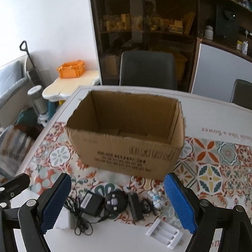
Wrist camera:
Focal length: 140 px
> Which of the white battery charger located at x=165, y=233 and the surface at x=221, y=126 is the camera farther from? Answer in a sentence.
Looking at the white battery charger located at x=165, y=233 and the surface at x=221, y=126, the one further back is the surface at x=221, y=126.
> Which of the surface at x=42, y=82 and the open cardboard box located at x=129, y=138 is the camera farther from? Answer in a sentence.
Looking at the surface at x=42, y=82 and the open cardboard box located at x=129, y=138, the one further back is the surface at x=42, y=82.
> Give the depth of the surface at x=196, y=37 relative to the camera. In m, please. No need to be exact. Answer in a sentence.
The camera is separated from the surface at x=196, y=37 by 0.83 m.
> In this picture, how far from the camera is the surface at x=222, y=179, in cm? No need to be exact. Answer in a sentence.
From the viewpoint of this photo, the surface at x=222, y=179 is 31 cm away.
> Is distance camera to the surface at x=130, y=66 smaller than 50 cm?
No
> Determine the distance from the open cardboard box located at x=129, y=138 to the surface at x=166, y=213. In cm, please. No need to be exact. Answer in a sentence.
The distance of the open cardboard box located at x=129, y=138 from the surface at x=166, y=213 is about 20 cm.
